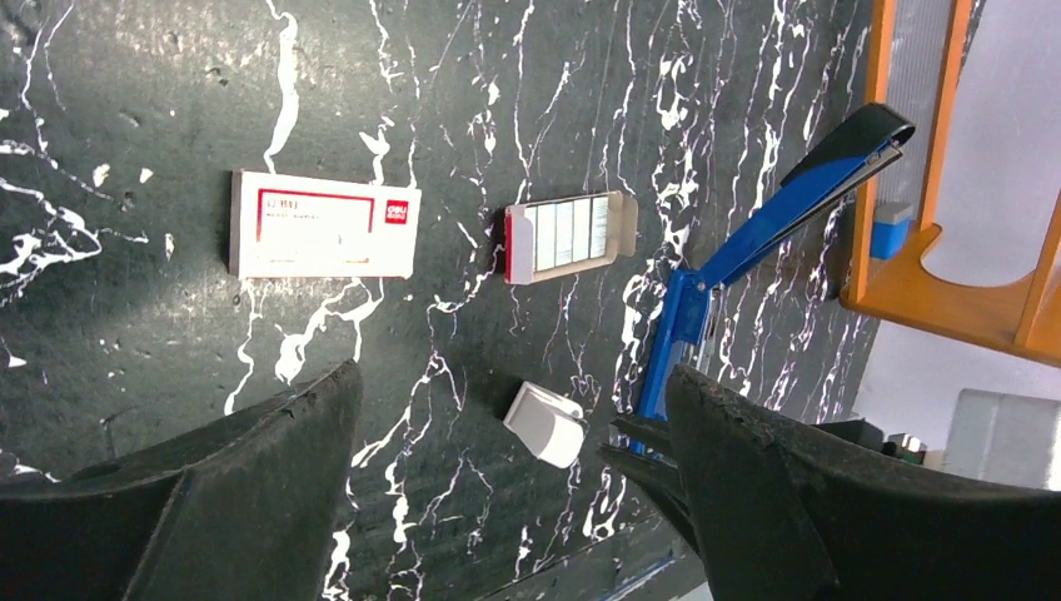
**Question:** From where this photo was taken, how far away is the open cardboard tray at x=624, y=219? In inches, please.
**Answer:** Around 12.2 in.

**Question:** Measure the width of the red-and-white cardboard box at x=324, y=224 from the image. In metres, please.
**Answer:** Around 0.036 m.

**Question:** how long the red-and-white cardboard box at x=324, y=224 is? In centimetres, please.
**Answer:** Around 6.9 cm.

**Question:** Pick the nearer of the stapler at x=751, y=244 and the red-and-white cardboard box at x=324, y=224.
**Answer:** The red-and-white cardboard box.

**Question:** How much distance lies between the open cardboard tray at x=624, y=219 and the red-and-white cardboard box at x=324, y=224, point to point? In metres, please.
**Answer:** Around 0.171 m.

